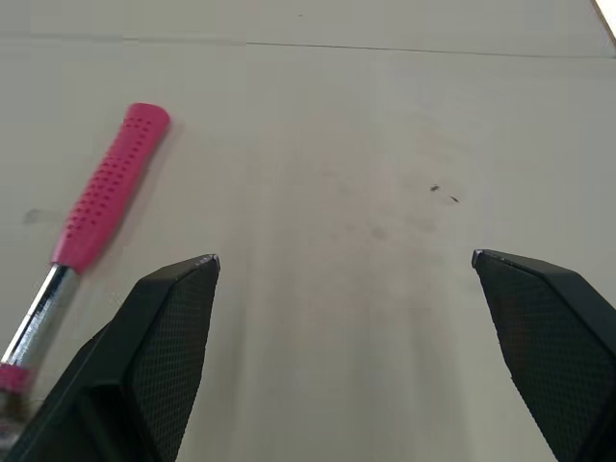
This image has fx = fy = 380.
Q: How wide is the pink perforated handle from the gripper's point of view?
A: 20 millimetres
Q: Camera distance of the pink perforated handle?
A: 179 millimetres
